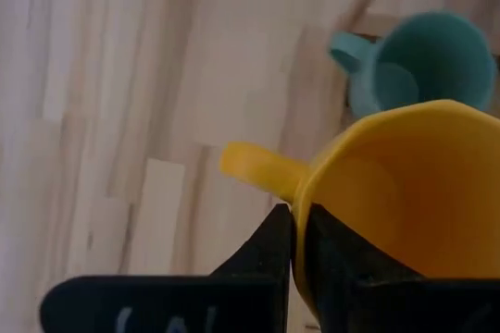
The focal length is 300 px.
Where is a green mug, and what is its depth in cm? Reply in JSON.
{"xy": [429, 60], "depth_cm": 25.8}
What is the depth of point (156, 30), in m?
0.305
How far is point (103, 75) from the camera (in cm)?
31.0
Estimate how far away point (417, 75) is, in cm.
28.8
